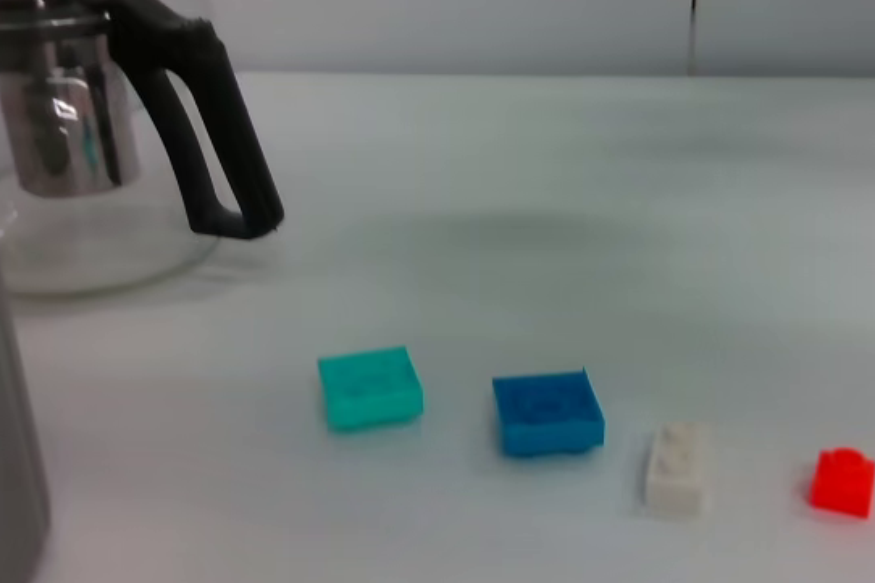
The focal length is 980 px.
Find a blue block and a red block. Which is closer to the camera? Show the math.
Blue block: at (548, 412), depth ≈ 30.9 cm
Red block: at (843, 480), depth ≈ 27.7 cm
Compare the depths: 27.7 < 30.9
Answer: red block
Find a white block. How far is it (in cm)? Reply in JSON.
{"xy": [674, 469], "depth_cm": 28.4}
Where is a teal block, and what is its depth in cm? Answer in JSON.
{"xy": [370, 385], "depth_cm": 32.8}
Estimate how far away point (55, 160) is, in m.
0.42
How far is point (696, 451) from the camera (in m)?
0.29
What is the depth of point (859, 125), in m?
0.62
